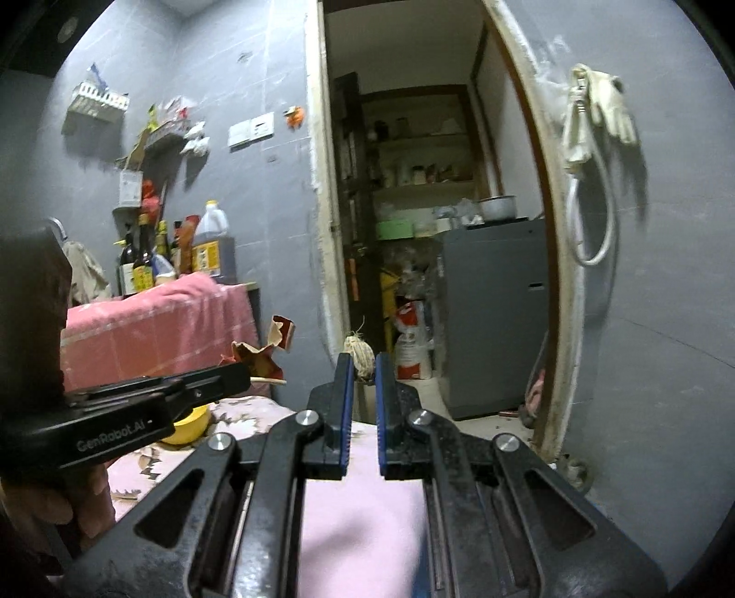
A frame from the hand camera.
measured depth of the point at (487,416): 44.6 in
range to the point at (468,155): 70.9 in
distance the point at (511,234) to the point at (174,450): 49.0 in
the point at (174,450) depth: 13.3 in
